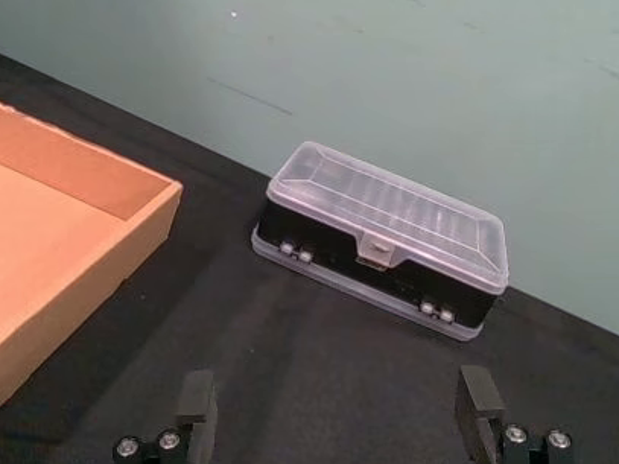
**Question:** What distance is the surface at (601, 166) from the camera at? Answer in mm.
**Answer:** around 657 mm

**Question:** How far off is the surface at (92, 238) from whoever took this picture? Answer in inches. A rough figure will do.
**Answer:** around 14 in

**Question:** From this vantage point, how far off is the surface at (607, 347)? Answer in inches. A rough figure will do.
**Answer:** around 17 in

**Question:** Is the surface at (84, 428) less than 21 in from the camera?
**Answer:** yes

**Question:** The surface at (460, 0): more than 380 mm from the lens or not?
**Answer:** yes

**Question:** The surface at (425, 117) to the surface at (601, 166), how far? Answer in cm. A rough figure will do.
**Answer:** around 20 cm

